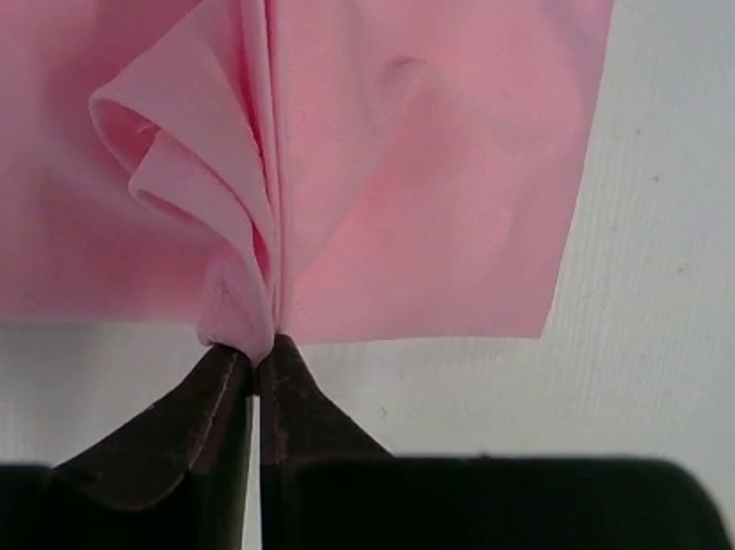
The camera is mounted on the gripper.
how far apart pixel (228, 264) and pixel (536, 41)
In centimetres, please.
Around 13.6 centimetres, point to point.
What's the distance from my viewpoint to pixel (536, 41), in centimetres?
Somewhere near 22.8 centimetres.
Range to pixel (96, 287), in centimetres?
I'd estimate 18.7 centimetres.
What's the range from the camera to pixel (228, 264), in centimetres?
Close to 14.9 centimetres.
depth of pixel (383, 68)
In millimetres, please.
Approximately 203 millimetres.
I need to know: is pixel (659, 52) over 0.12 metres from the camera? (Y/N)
Y.
